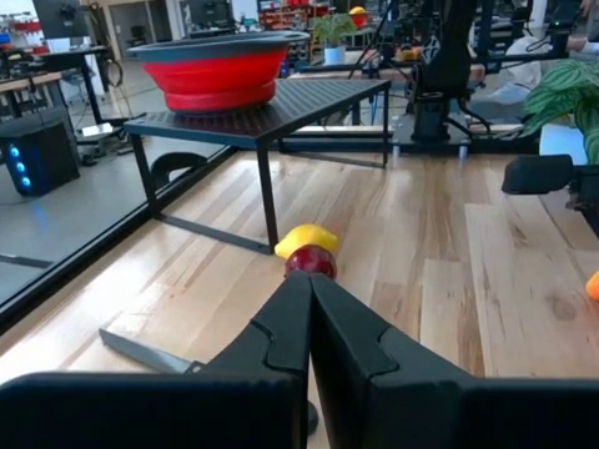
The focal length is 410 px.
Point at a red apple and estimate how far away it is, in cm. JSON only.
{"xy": [312, 260], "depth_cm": 37.0}
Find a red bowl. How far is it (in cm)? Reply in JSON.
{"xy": [212, 74], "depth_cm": 43.7}
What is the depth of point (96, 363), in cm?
33.0
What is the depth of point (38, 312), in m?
0.40
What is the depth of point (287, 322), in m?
0.07
